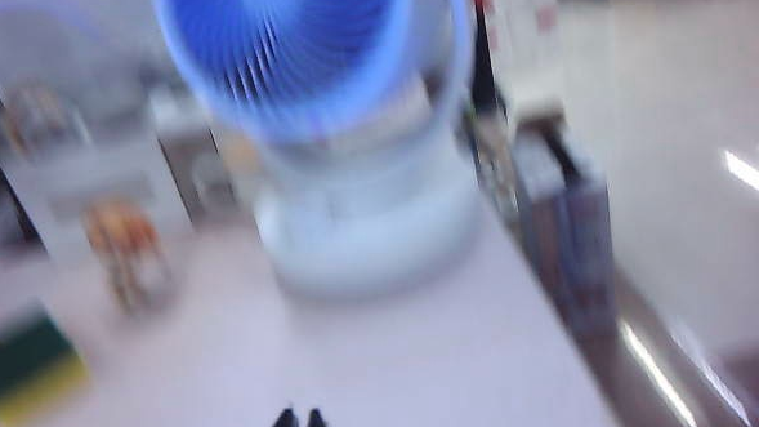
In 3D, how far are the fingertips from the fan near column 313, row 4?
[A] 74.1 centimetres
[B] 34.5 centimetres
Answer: [B]
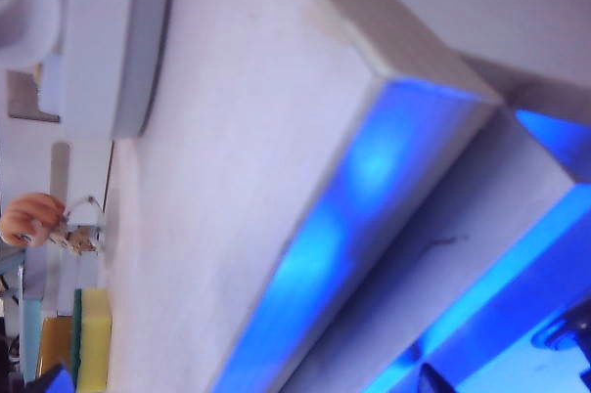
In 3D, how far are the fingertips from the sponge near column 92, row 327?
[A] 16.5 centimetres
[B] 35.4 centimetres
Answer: [B]
